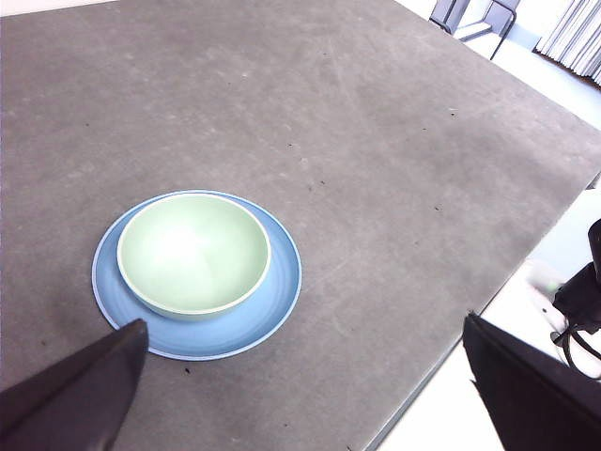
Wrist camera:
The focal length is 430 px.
How far is the spot at pixel column 377, row 148 from me, looking through this camera? Round it. Write numbers in words.

sixty-five centimetres

In this picture, how far from the camera is the spot at pixel column 69, row 82? Round it. Write numbers in words.

fifty-nine centimetres

Depth to the spot at pixel column 19, row 201, please. Round it. Write numbers in words.

forty-five centimetres

How far does the spot at pixel column 498, row 339 lie from the point of view of this shot? Round it. Write numbers in words.

ten centimetres

In this photo, does the spot at pixel column 531, row 270 lie less than 40 centimetres from the point the shot was taken from? (Y/N)

N

depth of the spot at pixel column 298, row 220
Round it. Write numbers in words.

fifty-two centimetres

